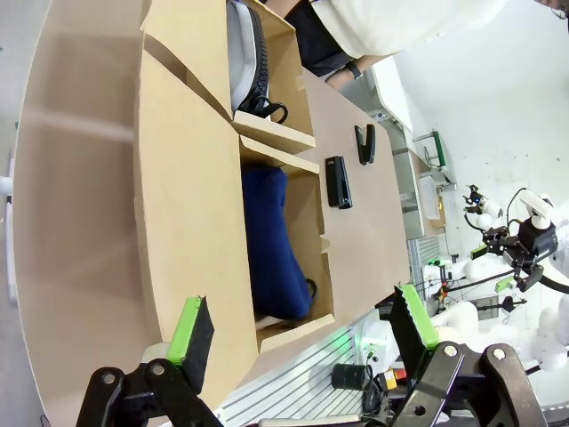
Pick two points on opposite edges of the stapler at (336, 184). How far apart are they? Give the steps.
Real span ≈ 12.0 cm
Endpoints: (332, 156), (341, 208)
Apparent span = √((341 − 332)² + (208 − 156)²) = 53 px
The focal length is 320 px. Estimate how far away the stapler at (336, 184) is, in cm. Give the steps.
Distance = focal length × real span ÷ apparent span = 320 × 12.0 ÷ 53 = 72.5 cm
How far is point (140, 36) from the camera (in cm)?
34.3
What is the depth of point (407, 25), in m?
0.689
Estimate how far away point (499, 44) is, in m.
1.944
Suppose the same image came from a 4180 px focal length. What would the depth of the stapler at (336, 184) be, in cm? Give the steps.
Distance = focal length × real span ÷ apparent span = 4180 × 12.0 ÷ 53 = 946.4 cm
